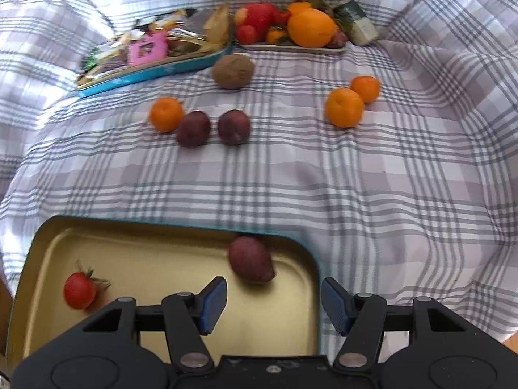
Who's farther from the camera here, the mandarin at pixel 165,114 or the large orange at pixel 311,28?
The large orange.

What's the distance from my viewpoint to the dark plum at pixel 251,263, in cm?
20.9 cm.

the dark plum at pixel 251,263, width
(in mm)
35 mm.

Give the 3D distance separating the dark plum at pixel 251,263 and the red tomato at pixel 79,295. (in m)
0.167 m.

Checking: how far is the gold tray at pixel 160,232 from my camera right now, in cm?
23.5 cm.

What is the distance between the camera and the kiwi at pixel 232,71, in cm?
30.3 cm.

